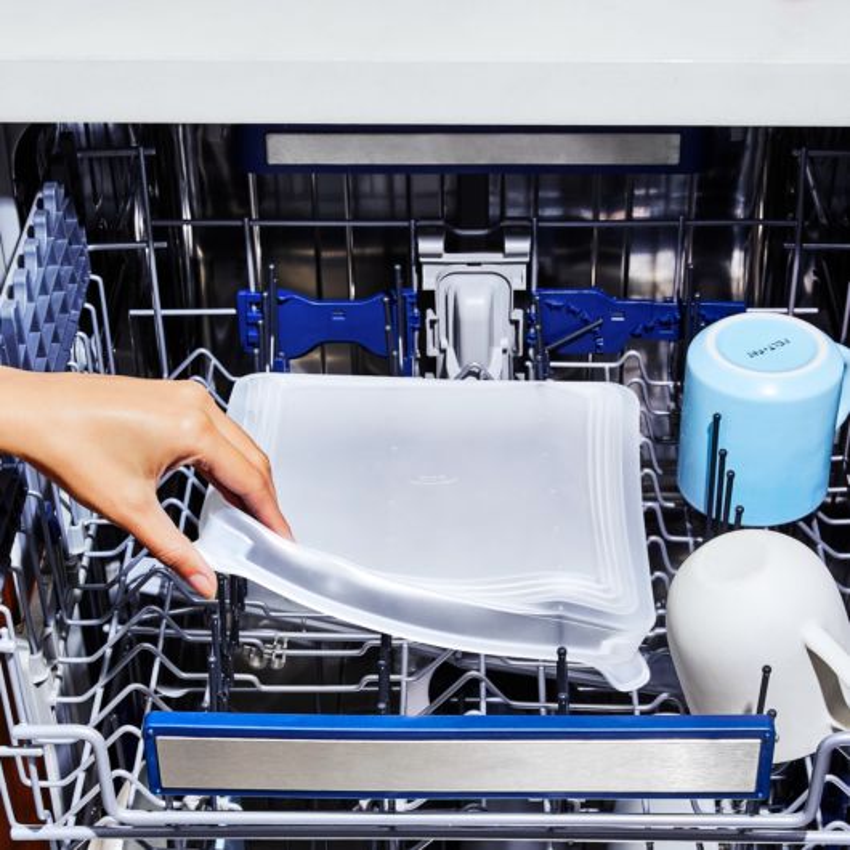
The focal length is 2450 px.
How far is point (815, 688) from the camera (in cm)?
130.0
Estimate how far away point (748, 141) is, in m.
1.719
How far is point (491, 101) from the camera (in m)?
1.346
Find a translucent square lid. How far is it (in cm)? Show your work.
Position in the image: (453, 509)
Edges: (212, 493), (645, 547)
Size in the image = sqrt((645 - 212)**2 + (547 - 493)**2) = 436 px
Physical size ~ 25.0 cm
Depth = focal length * physical size / size in the image = 2450 * 25.0 / 436 = 140.5 cm
